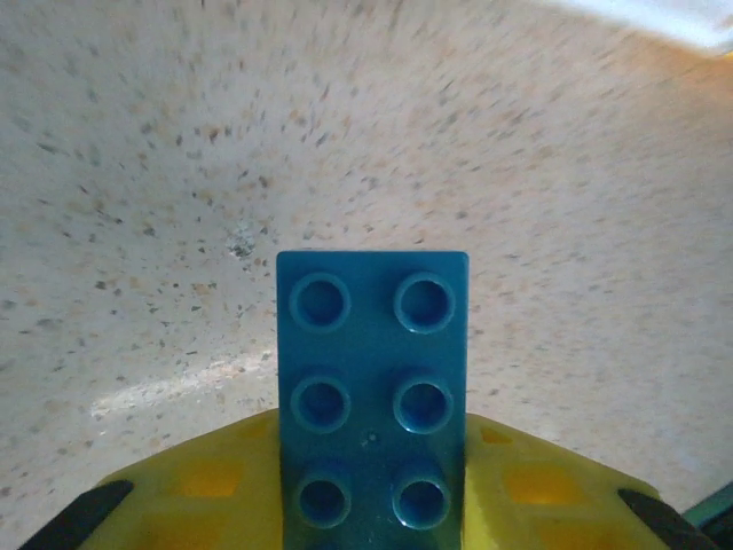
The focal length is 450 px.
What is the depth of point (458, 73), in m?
0.150
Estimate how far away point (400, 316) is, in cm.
6.9
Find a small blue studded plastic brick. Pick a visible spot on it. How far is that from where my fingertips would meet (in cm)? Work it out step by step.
Where the fingertips would meet: pixel (372, 438), depth ≈ 9.3 cm
Small blue studded plastic brick: pixel (372, 323), depth ≈ 7.1 cm
Forward = object depth − fingertip depth = 7.1 − 9.3 = -2.2 cm
Right of the fingertips ≈ 0.0 cm
Down from the fingertips ≈ -2.6 cm
Straight-line distance = √(forward² + right² + down²) = √((-2.2)² + 0.0² + (-2.6)²) = 3.4 cm
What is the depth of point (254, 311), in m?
0.145
